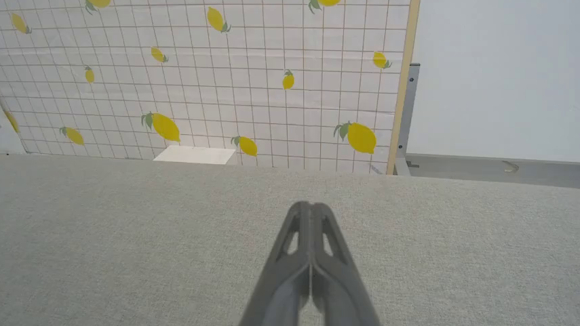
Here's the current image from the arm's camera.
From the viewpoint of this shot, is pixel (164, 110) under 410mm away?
no
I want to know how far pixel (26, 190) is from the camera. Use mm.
Depth: 437mm.
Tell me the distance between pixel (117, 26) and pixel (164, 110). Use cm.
approx 25.0cm
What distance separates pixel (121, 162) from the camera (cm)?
Roughly 51.1cm.
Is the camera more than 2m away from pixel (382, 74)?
no
